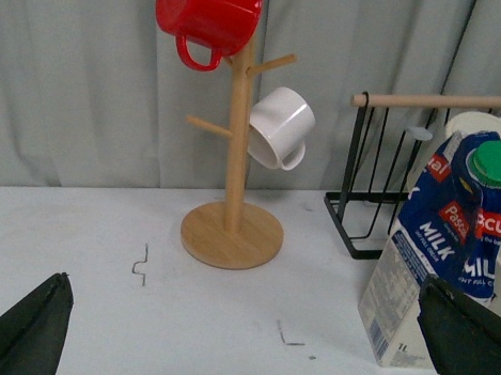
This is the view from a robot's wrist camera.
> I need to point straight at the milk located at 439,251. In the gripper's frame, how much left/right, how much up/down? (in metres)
0.181 metres to the right, then 0.140 metres down
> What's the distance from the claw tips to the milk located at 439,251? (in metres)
about 0.294 metres
